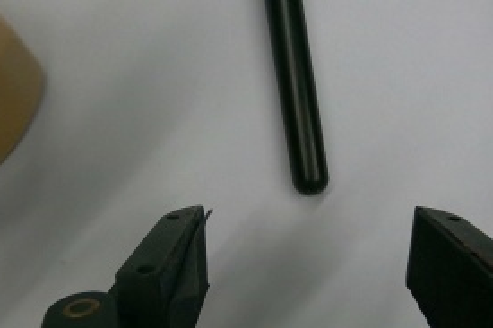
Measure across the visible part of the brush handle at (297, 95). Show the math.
Actual size ≈ 1.1 cm
Opposite edges: (279, 99), (315, 93)
Size in the image = √((315 - 279)² + (99 - 93)²) = 36 px
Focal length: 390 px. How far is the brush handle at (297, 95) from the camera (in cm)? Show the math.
Distance from the camera = focal length · actual size / size in the image = 390 · 1.1 / 36 = 11.9 cm
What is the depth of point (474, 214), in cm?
13.7
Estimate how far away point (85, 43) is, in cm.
12.2
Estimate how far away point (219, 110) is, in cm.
12.7
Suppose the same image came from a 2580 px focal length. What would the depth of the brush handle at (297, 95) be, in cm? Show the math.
Distance from the camera = focal length · actual size / size in the image = 2580 · 1.1 / 36 = 78.8 cm
